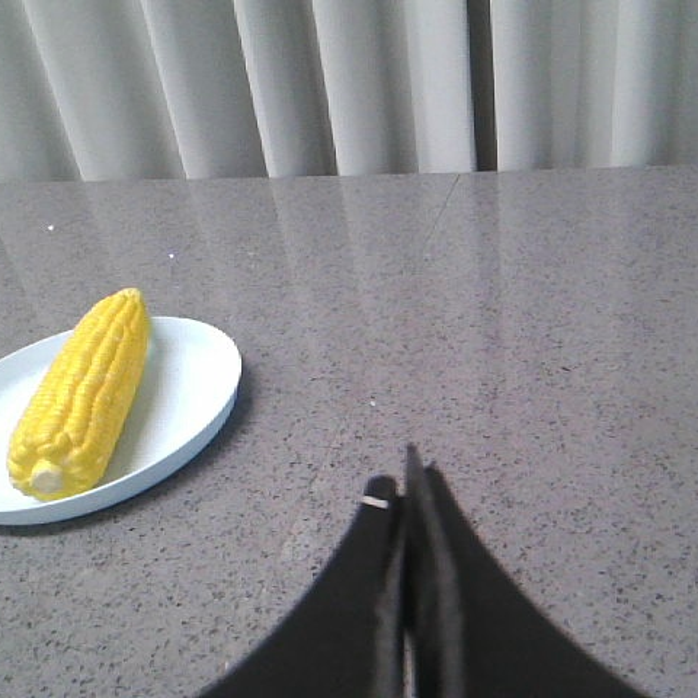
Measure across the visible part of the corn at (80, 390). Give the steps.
True size: about 4.9 cm
Opposite edges: (47, 374), (127, 414)
Apparent size = sqrt((127 - 47)^2 + (414 - 374)^2) = 89 px
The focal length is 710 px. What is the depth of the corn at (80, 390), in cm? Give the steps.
Depth = focal length * true size / apparent size = 710 * 4.9 / 89 = 39.1 cm
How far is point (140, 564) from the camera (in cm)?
33.5
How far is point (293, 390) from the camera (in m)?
0.443
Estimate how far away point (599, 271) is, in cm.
53.4
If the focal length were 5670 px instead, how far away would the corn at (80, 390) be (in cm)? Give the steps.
Depth = focal length * true size / apparent size = 5670 * 4.9 / 89 = 312.2 cm
